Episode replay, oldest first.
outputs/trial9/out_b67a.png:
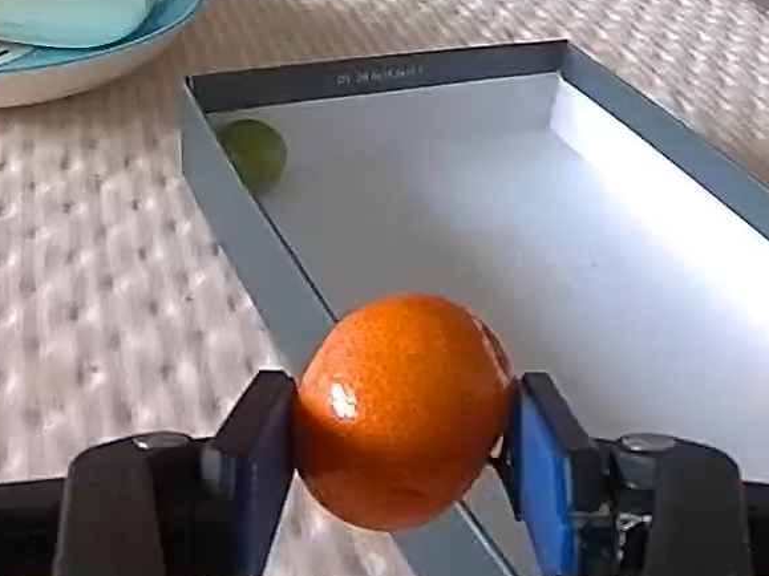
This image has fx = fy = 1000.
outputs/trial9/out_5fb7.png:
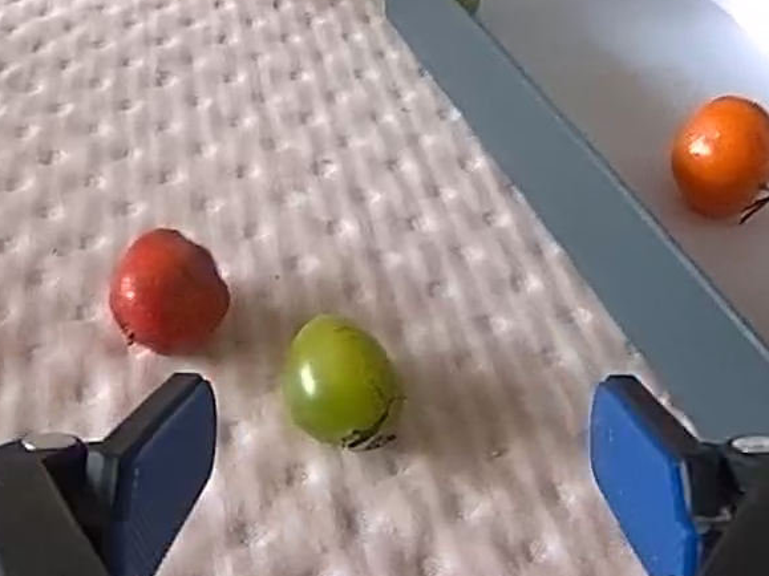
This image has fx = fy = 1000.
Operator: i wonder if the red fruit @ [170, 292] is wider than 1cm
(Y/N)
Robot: Y
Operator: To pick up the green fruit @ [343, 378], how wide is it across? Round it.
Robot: Approximately 3cm
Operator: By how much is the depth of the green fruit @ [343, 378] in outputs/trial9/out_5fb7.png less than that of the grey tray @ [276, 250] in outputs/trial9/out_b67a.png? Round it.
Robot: 5cm
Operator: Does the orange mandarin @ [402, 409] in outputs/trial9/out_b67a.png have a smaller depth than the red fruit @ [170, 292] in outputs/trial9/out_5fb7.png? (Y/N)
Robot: Y
